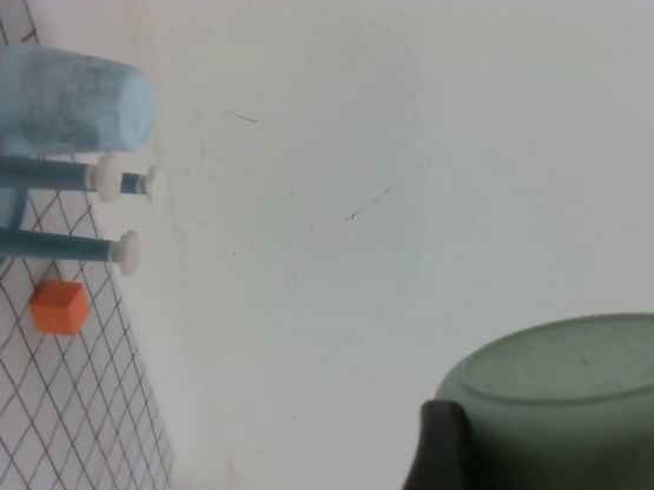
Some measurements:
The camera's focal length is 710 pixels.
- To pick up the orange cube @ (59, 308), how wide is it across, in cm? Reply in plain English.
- The width across the orange cube @ (59, 308) works out to 5.5 cm.
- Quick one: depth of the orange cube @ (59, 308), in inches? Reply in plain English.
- Seen from the camera, the orange cube @ (59, 308) lies at a depth of 25.9 in.
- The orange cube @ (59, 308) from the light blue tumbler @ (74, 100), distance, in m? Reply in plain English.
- The vector from the orange cube @ (59, 308) to the light blue tumbler @ (74, 100) has a length of 0.239 m.
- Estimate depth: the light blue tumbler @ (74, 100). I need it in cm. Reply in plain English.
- Along the camera's viewing axis, the light blue tumbler @ (74, 100) is 49.0 cm out.
